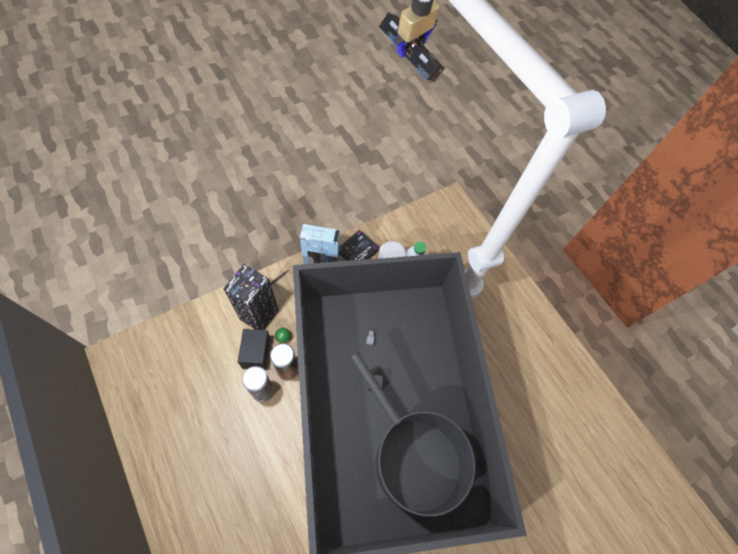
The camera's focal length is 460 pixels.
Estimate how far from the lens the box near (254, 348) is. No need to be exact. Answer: Approx. 1082 mm.
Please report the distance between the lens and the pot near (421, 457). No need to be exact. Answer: Approx. 1057 mm.
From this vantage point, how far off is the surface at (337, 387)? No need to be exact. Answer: Approx. 1118 mm.
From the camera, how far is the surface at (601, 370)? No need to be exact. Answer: Approx. 1183 mm.
